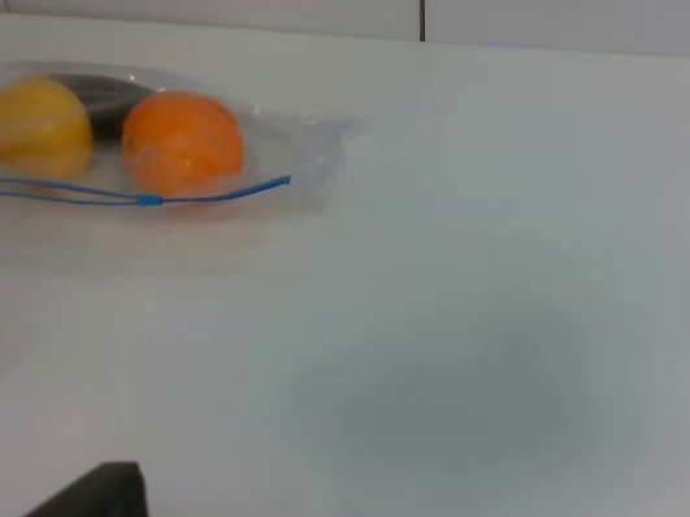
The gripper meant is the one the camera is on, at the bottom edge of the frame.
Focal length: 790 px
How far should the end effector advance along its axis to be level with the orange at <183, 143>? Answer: 41.6 cm
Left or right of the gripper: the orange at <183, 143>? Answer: Left
